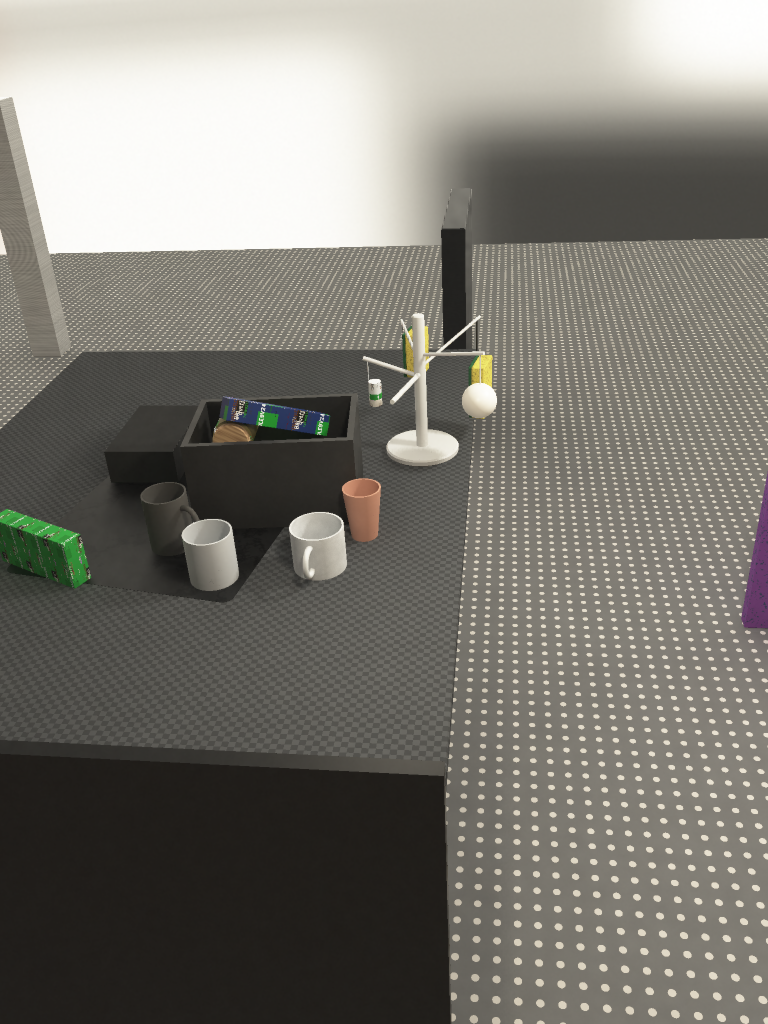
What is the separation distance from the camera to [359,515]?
1.599m

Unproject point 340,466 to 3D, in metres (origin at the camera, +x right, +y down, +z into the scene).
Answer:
(-0.076, -0.079, 1.624)

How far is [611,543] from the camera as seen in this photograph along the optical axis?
2.878m

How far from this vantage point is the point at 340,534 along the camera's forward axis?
4.992 feet

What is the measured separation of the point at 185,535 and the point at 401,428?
649mm

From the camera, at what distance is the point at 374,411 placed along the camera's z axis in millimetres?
2101

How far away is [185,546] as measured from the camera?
150.2 centimetres

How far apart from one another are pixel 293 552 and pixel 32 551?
445 millimetres

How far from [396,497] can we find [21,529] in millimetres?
665

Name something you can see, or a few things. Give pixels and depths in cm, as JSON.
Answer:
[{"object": "box", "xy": [43, 549], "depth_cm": 154.7}]

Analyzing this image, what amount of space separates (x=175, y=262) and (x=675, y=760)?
4798 mm

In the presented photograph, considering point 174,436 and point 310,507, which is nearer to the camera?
point 310,507

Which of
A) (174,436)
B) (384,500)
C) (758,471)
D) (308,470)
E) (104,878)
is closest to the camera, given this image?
(104,878)

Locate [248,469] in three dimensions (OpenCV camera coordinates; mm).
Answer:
(-238, -75, 1629)

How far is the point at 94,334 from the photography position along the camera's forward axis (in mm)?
4803

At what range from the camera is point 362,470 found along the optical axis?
1.832 metres

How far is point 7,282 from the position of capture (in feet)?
18.746

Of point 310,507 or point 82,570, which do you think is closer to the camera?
point 82,570
